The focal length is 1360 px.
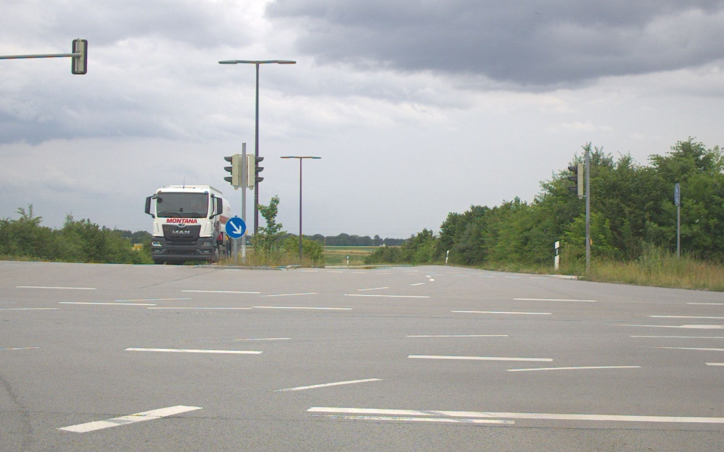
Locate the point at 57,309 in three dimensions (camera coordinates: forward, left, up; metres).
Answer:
(19.51, 4.37, -1.19)

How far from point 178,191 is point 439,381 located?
41065 millimetres

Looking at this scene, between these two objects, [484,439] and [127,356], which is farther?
[127,356]

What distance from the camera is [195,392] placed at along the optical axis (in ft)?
36.4

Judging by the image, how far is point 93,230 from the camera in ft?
246

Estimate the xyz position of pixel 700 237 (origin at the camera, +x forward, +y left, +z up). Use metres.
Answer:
(43.85, -10.86, -0.37)

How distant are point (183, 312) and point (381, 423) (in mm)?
10134

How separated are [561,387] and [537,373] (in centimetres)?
106

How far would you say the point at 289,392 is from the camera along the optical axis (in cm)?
1124

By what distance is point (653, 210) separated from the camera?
44.5m

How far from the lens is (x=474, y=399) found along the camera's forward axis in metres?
11.2

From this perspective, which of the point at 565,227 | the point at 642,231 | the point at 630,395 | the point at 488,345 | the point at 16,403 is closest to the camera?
the point at 16,403

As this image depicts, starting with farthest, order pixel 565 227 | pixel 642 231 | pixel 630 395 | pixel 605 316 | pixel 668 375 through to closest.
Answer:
pixel 565 227
pixel 642 231
pixel 605 316
pixel 668 375
pixel 630 395

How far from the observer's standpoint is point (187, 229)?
51.9 m

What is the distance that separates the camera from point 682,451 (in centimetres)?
889

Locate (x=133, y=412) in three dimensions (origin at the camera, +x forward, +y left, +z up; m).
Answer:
(9.97, 1.68, -1.36)

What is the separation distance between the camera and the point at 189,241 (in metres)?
52.2

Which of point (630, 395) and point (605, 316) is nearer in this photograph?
point (630, 395)

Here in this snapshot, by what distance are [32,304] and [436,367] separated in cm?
918

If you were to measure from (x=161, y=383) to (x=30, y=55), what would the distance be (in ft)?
99.1

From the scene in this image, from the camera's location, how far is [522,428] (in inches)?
382

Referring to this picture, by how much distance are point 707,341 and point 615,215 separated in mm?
28621

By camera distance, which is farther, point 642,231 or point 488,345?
point 642,231
